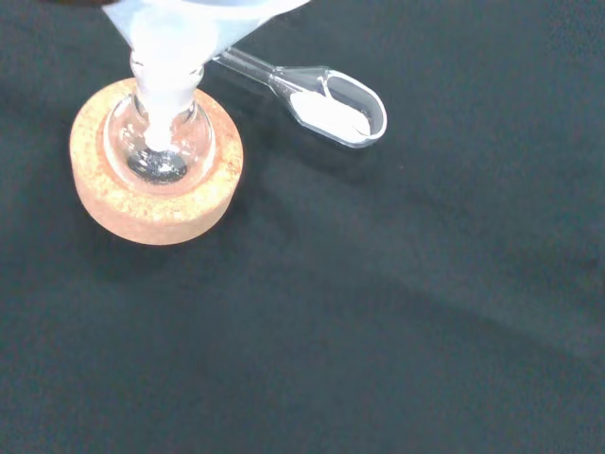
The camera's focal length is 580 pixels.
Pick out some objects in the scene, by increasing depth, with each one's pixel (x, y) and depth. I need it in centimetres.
round-bottom glass flask: [158, 140], 25.0 cm
cork ring stand: [131, 215], 25.8 cm
clear plastic scoop: [331, 103], 33.5 cm

